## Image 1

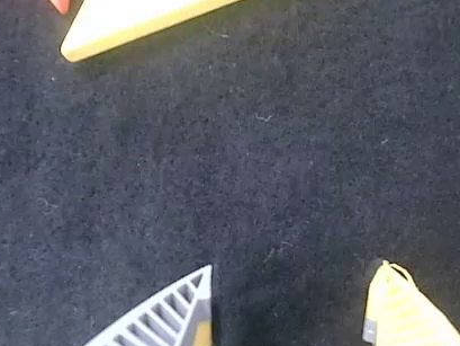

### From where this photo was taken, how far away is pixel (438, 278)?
13.2cm

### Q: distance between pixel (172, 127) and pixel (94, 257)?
4.2cm

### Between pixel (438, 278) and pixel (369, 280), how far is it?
1.8cm

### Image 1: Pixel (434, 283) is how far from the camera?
13.2cm

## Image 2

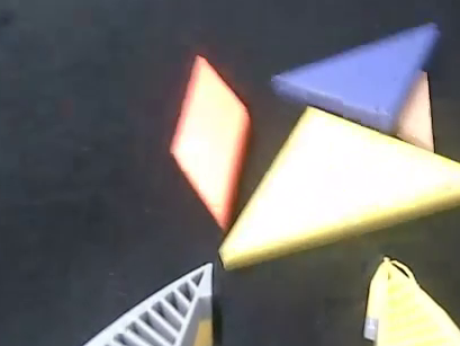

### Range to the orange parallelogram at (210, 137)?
21.4cm

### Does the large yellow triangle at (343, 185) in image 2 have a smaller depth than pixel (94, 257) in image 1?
no

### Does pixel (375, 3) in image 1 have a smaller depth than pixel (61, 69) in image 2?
yes

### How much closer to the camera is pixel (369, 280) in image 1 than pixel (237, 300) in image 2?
5.1cm

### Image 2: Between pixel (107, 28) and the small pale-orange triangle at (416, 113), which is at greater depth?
pixel (107, 28)

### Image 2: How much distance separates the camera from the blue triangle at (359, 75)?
21.9cm

